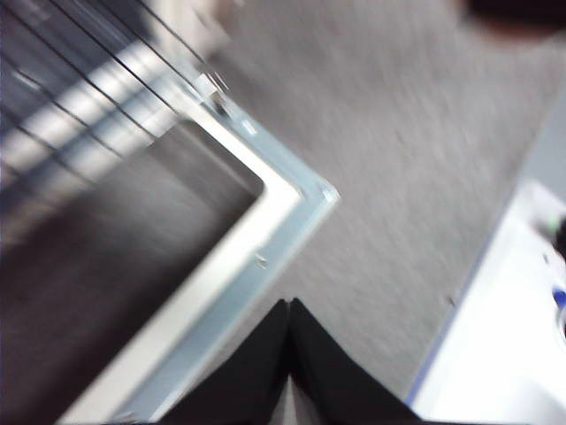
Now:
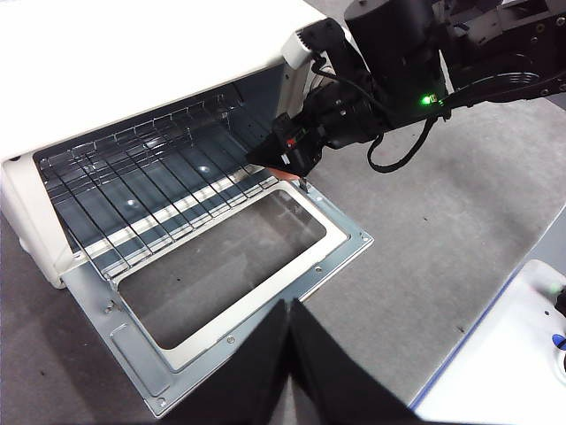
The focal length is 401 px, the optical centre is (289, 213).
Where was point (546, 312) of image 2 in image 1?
[545, 258]
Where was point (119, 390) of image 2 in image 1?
out of view
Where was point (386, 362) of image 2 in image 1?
hidden
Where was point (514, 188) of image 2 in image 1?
[504, 76]
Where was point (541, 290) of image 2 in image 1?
[539, 227]
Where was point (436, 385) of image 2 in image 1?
[424, 389]
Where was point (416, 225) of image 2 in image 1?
[387, 148]
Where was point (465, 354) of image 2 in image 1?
[457, 335]
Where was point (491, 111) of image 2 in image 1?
out of view
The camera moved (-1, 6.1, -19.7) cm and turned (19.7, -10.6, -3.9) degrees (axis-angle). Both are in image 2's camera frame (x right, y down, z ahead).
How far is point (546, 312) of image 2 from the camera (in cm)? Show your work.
In image 1: (545, 258)
Lens distortion: small
Corrected for the turn = (545, 258) rotated by (-19.7, 10.6, 3.9) degrees = (700, 459)
Shift in x = 700 - 546 = 154 px
Pixels from centre = 700 - 289 = 411 px
Depth = (focal length × move right - pixels from centre × move ahead) / shift = (401 × (-1) - 411 × (-19.7)) / 154 = (-401 - (-8096.7)) / 154 = 7695.7 / 154 = 50.0 cm
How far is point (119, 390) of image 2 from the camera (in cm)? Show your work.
In image 1: out of view, so can't triangulate
Estimated depth ≈ 36.6 cm
